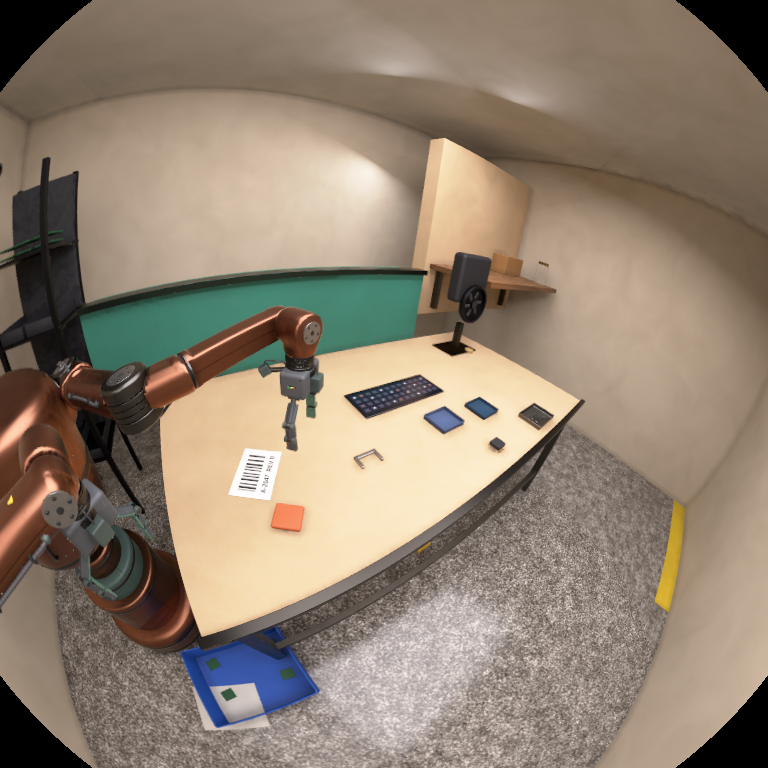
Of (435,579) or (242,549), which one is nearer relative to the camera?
(242,549)

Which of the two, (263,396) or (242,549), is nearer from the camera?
(242,549)

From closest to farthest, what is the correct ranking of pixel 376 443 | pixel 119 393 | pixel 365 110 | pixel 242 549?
pixel 119 393, pixel 242 549, pixel 376 443, pixel 365 110

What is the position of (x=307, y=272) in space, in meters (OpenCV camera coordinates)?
(-0.354, -0.516, 1.246)

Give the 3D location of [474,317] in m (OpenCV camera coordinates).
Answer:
(0.577, -0.424, 1.759)

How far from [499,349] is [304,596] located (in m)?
3.215

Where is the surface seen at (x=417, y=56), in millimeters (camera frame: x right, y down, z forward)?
(183, -1791, 844)

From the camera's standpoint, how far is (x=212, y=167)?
4.603 feet

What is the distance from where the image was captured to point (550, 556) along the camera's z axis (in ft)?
4.492

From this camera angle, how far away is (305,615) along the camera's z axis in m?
1.015

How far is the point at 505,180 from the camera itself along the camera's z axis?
2038 millimetres

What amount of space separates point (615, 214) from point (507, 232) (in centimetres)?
112.3

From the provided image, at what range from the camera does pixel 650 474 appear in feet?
6.272

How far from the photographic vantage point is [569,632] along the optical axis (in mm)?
915

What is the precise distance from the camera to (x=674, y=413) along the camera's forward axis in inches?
66.01

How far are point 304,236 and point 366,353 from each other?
129.3 centimetres

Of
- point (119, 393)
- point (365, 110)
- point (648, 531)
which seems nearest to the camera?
point (119, 393)

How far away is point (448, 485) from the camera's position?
877 mm

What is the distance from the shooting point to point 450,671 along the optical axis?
820mm

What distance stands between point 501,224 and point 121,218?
3.133 metres

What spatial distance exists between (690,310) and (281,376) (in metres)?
2.968

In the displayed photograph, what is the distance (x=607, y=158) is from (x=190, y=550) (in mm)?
3362

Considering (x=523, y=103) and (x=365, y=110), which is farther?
(x=365, y=110)
